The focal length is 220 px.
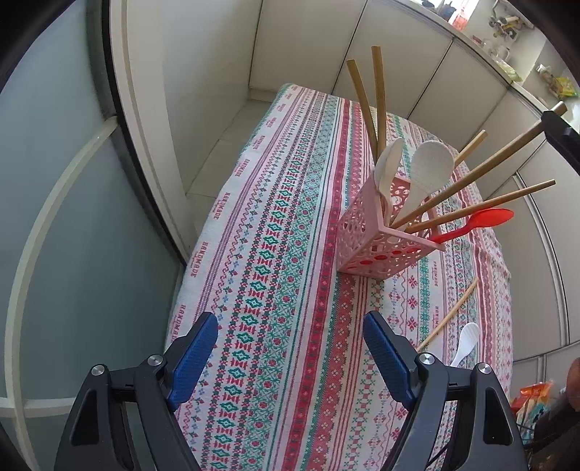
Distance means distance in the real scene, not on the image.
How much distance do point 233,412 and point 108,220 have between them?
9.55 inches

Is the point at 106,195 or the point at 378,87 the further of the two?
the point at 106,195

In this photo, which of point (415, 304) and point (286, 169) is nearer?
point (415, 304)

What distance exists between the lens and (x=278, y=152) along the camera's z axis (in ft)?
1.067

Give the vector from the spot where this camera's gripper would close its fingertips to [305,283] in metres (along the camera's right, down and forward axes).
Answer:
(0.015, -0.003, 0.108)

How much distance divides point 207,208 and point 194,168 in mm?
149

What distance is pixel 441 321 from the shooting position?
255mm

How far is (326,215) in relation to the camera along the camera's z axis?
11.13 inches

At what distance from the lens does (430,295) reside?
0.268 meters

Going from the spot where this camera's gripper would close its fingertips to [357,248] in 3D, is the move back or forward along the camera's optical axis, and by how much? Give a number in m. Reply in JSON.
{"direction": "forward", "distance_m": 0.073}

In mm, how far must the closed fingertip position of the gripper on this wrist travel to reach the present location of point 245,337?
96

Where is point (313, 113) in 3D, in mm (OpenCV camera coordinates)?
(46, -296, 402)

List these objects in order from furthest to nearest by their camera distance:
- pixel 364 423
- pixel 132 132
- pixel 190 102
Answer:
pixel 190 102 → pixel 364 423 → pixel 132 132

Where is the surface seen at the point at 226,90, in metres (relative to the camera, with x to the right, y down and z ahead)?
(-0.239, -0.606, 0.636)

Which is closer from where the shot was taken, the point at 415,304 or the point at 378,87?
the point at 378,87

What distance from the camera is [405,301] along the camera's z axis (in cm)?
25.5

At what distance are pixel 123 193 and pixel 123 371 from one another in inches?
9.12

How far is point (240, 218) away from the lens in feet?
0.831

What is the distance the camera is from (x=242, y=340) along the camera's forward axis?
20.1cm

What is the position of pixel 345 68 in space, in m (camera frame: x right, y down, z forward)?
(0.239, -0.827, 0.713)

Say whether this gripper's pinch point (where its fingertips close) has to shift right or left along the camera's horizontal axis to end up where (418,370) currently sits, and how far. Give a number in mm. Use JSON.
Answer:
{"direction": "right", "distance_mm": 48}

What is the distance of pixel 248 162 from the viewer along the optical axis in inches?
11.70

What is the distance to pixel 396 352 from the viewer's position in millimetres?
77

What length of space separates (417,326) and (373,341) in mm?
199

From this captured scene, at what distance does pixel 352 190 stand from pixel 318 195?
0.215 feet

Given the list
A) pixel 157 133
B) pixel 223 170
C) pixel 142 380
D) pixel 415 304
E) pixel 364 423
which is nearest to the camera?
pixel 142 380

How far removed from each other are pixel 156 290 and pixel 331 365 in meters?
0.330
